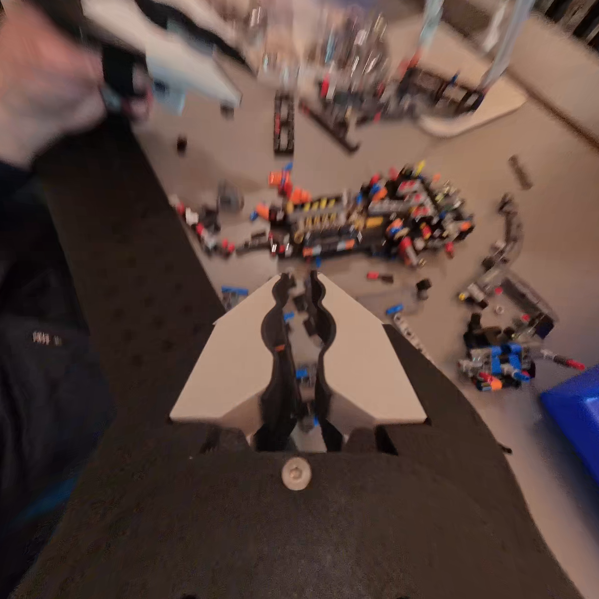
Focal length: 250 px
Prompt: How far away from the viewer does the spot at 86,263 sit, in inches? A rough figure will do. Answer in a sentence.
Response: From the viewpoint of this photo, the spot at 86,263 is 8 in away.

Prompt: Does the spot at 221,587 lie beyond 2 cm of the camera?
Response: yes

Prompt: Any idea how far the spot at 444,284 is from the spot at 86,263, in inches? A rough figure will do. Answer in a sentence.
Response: The 3D distance between the spot at 444,284 and the spot at 86,263 comes to 13 in.

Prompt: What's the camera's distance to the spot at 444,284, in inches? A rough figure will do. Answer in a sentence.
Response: Seen from the camera, the spot at 444,284 lies at a depth of 10 in.

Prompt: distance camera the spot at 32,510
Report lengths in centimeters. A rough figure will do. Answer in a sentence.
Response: From where the picture was taken, the spot at 32,510 is about 29 cm away.

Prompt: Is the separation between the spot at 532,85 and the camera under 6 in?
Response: no

